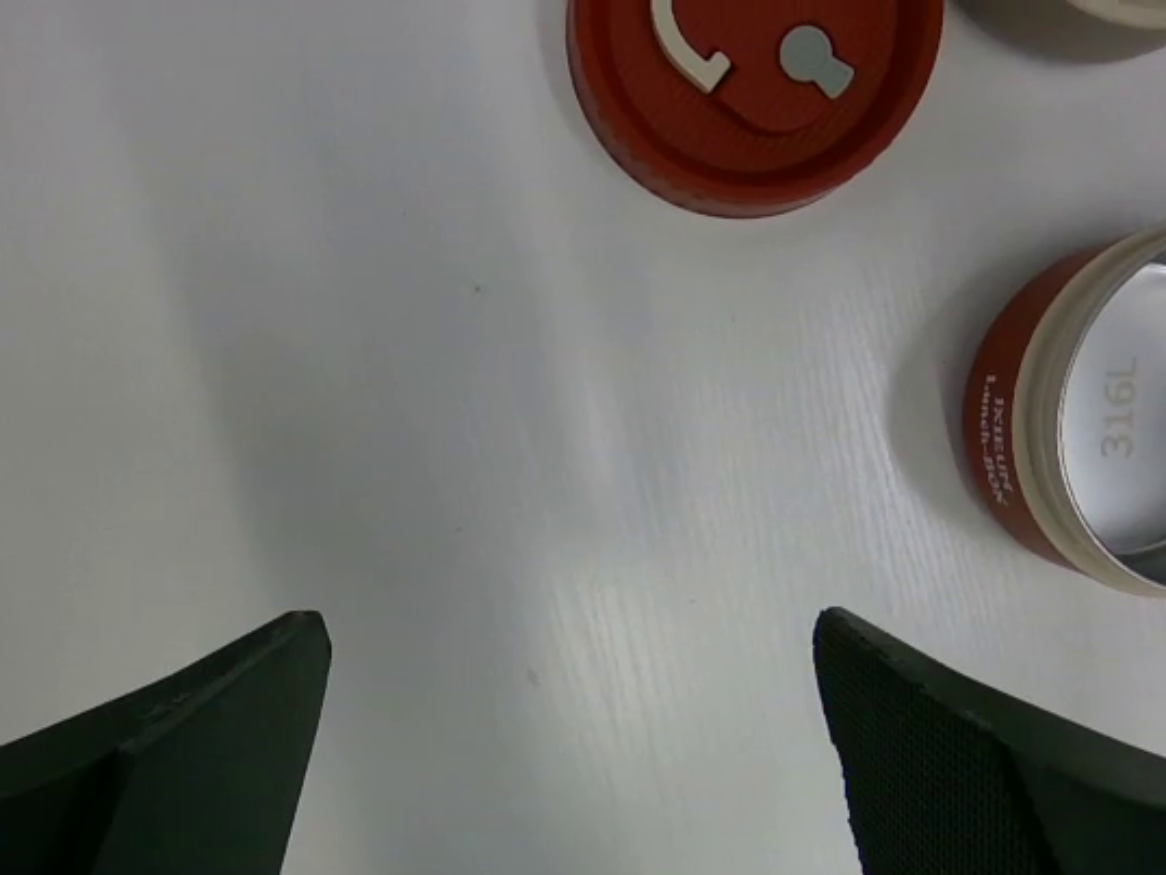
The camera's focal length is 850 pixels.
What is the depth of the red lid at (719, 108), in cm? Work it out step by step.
Actual size ≈ 10.2 cm
Edge pixels: (586, 108), (913, 108)
Size in pixels = 913 − 586 = 327 px
Distance from the camera = focal length × actual size ÷ size in pixels = 850 × 10.2 ÷ 327 = 26.5 cm
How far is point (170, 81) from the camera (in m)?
0.264
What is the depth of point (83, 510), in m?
0.283
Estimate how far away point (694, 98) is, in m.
0.262
